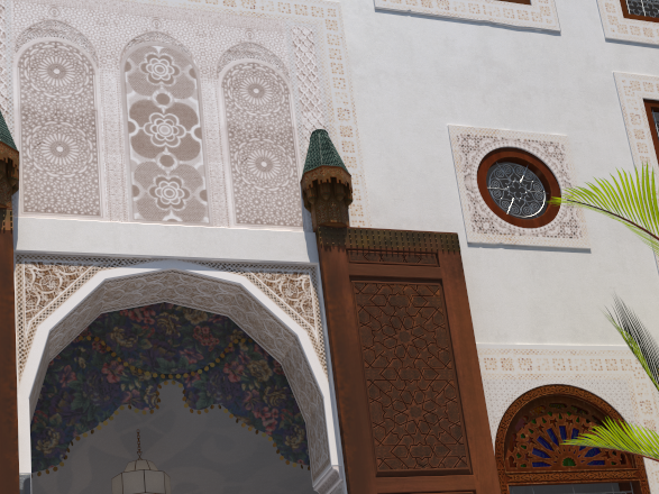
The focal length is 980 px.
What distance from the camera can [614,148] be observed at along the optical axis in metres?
4.53

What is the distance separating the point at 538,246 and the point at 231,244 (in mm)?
1292

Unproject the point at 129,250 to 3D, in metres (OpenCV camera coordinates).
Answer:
(-0.71, 0.02, 3.59)

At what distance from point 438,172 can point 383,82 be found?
452 mm

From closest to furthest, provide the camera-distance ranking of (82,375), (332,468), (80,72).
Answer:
(332,468) < (82,375) < (80,72)

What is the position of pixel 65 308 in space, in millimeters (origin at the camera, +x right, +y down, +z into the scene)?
(-902, 210, 3430)

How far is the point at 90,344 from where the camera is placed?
370cm

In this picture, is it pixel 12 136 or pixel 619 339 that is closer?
pixel 12 136

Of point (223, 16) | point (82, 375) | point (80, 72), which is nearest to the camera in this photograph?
point (82, 375)

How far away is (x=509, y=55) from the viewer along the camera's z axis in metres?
4.62

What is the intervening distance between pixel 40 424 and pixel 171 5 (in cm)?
176

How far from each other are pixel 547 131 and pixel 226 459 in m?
2.64

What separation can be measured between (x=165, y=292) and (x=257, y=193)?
0.51 metres

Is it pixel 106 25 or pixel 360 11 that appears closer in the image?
pixel 106 25

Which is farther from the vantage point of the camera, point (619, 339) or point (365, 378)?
point (619, 339)

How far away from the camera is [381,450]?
3.41m

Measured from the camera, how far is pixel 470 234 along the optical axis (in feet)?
13.3

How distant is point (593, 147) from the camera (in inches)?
177

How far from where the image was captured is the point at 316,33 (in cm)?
435

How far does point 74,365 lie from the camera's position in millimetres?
3640

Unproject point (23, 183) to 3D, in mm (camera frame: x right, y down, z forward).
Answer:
(-1076, -210, 3629)

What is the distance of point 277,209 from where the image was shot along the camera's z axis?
3.87m

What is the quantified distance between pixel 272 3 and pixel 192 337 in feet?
4.76
